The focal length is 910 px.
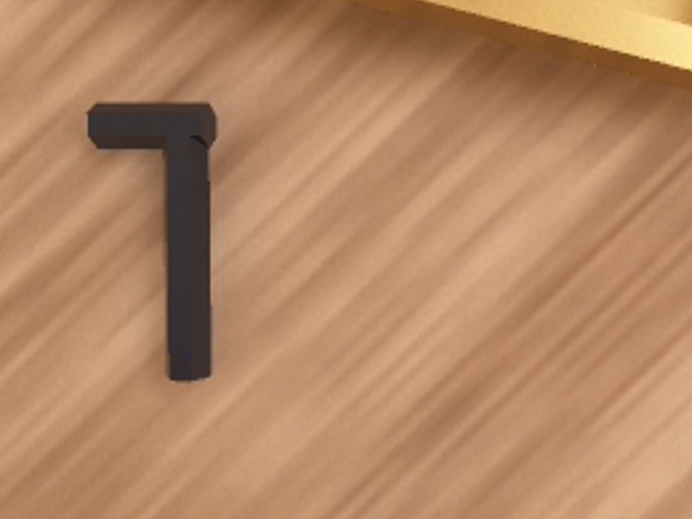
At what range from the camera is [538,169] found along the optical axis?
0.191 metres

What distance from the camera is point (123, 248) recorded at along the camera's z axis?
0.697ft

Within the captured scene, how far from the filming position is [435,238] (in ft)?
0.646

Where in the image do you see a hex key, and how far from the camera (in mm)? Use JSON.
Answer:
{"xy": [182, 211], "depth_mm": 200}

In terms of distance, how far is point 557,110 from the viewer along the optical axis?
189mm

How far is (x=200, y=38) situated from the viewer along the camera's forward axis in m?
0.205

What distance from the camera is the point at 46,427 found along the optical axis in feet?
0.719

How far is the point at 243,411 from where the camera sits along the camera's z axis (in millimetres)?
209
